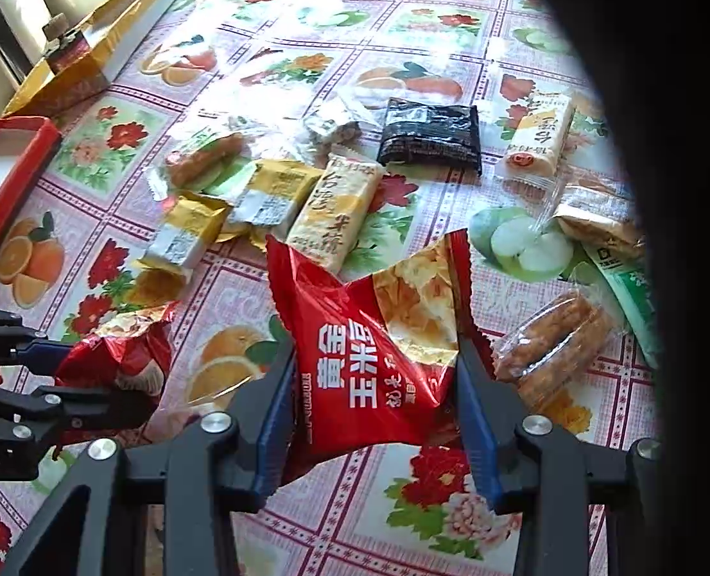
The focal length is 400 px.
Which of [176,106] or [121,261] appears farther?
[176,106]

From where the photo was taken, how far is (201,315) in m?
0.221

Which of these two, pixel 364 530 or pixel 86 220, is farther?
pixel 86 220

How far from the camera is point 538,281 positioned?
7.78 inches

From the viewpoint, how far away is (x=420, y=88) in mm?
281

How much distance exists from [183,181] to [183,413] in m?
0.165

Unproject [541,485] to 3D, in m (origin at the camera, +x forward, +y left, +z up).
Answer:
(0.060, -0.033, -0.037)

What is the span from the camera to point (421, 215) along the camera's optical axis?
0.228 meters

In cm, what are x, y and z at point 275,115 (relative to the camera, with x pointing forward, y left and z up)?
(28.7, 6.5, 13.5)

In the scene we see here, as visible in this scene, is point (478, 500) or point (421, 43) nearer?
point (478, 500)

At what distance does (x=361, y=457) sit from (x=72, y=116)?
41.0cm

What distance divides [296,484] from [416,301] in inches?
4.60

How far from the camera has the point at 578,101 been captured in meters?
0.254

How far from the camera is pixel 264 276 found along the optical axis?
0.226 m

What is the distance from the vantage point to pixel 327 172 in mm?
232

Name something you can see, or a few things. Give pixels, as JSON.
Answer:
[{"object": "red tray", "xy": [2, 194]}]

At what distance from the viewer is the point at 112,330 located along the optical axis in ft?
0.506

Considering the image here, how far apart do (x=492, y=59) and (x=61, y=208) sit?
1.314 ft
